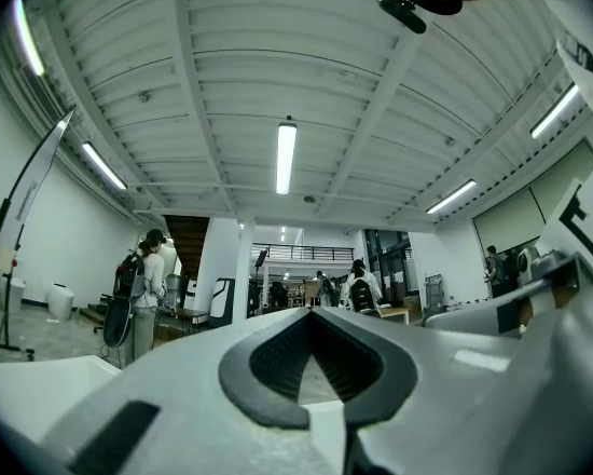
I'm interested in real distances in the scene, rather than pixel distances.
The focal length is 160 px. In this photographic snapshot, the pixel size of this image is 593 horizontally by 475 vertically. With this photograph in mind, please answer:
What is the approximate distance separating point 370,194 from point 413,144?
128.1 centimetres

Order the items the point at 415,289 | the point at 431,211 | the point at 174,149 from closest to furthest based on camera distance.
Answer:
the point at 174,149, the point at 431,211, the point at 415,289

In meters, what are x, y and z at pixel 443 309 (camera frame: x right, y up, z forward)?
(4.111, -2.094, 3.411)

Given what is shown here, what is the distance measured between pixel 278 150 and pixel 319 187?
1259 millimetres

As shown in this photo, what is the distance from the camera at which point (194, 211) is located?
319.5 centimetres

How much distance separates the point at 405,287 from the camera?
5221 mm

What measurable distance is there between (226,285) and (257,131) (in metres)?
2.831

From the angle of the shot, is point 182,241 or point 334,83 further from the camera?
point 182,241

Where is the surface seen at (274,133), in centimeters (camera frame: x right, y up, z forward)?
(-28.6, 128.7, 179.6)

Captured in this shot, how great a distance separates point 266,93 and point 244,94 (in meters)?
0.243

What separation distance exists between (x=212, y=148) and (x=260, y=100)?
912mm

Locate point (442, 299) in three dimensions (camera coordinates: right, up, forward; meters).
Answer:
(4.156, -1.846, 3.541)

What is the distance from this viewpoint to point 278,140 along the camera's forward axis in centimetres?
157.2

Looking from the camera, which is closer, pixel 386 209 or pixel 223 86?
pixel 223 86

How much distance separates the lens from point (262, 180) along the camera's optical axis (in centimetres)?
266.2

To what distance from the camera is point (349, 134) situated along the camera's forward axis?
68.82 inches

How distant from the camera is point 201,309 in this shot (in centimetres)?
279.5

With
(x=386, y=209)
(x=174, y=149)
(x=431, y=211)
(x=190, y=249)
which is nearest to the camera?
(x=174, y=149)

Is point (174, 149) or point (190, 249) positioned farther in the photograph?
point (190, 249)

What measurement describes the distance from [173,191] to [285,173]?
2.569 metres

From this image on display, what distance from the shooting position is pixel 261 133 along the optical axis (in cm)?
179.0

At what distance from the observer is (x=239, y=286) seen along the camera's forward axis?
2.805 m

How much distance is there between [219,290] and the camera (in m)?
3.114
